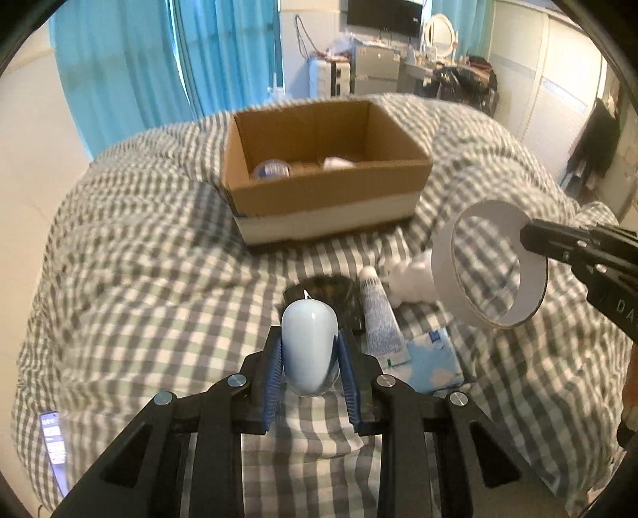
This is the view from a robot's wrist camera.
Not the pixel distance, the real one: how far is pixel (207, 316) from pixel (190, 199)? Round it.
20 centimeters or so.
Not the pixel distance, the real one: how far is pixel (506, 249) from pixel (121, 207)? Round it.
46 centimeters or so.
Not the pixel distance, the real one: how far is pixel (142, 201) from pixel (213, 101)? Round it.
222 centimeters or so.
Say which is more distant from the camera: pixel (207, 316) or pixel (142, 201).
Pixel (142, 201) is further away.
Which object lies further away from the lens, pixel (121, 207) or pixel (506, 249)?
pixel (121, 207)
